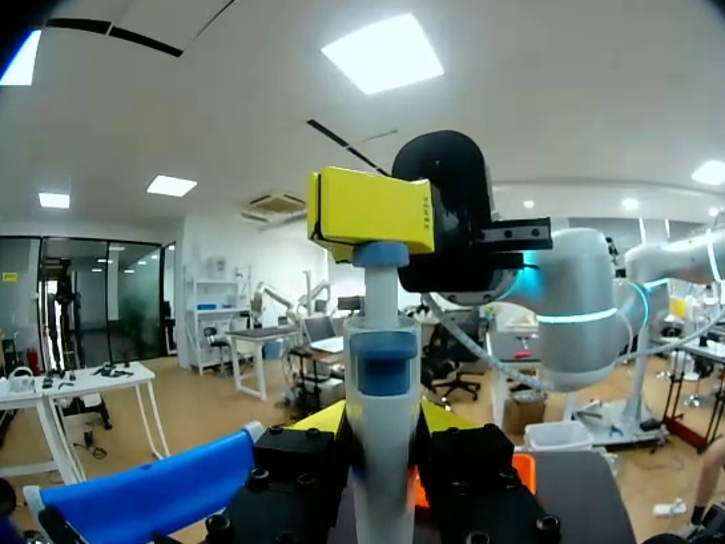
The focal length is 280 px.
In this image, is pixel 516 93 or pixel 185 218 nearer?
pixel 516 93

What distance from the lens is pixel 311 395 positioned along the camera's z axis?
7.751ft

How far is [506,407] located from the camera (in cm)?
192.2

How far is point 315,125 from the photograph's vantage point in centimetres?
221.7

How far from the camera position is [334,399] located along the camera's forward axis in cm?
254.5

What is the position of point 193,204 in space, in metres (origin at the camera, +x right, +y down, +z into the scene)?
(-2.678, -1.122, 3.823)

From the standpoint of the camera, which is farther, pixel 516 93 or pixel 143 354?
pixel 143 354

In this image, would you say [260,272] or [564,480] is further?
[260,272]

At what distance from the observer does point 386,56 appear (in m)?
1.365

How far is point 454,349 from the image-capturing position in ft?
9.556

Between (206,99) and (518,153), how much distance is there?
9.812ft

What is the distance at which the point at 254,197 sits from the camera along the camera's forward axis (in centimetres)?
391.9

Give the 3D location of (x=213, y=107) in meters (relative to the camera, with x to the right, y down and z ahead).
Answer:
(-1.206, -1.347, 1.758)

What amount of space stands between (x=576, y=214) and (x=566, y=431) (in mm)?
4225

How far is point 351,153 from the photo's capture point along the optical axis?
2.820m

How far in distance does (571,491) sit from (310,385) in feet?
8.195

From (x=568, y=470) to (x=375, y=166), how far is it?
3.224m

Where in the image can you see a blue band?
(383,363)
